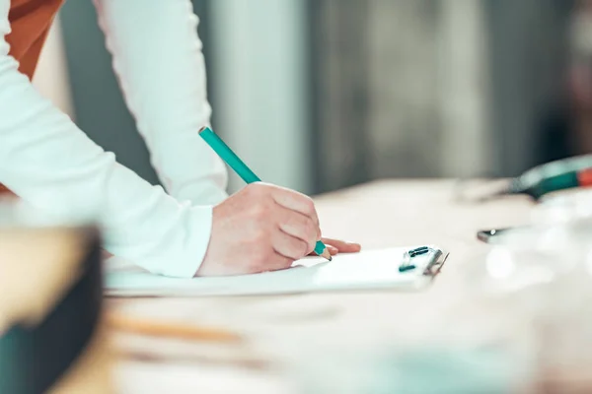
How far does the clipboard @ (291, 278) extend at its longest (cm)? Just the number.

27.4

What width must the gripper clear to close on the teal pencil @ (244, 171) (cm)? Just the number.

1.1

Please report the distance between the lens and the metal clip on clipboard @ (423, 261). Use cm. Just the number.

97.4

Tell me the distance from the viewpoint to the clipboard @ (291, 278). Use cm. Just the number.

97.6

